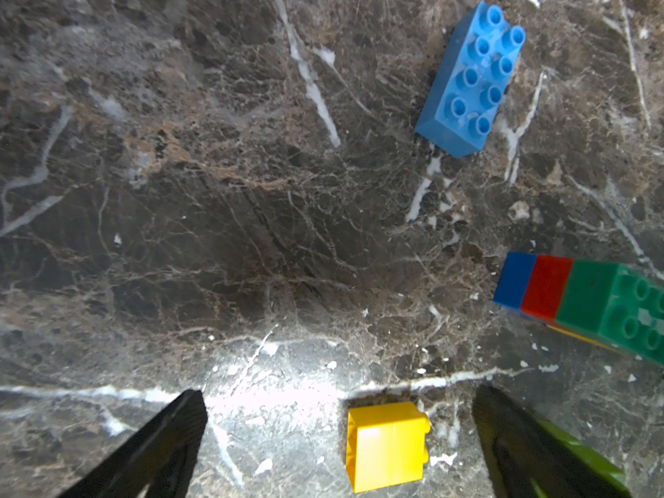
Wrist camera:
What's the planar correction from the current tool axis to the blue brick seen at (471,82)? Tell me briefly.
6.8 cm to the right and 9.2 cm up should do it.
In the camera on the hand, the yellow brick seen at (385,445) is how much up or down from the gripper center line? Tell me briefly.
Around 6.2 cm down, I think.
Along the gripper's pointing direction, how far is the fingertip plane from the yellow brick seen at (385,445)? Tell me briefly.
About 2.0 cm along the axis.
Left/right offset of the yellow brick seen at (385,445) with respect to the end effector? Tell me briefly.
2.5 cm to the right to line up with the yellow brick seen at (385,445).
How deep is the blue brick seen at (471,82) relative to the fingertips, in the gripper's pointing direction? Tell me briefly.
The blue brick seen at (471,82): 9.6 cm.
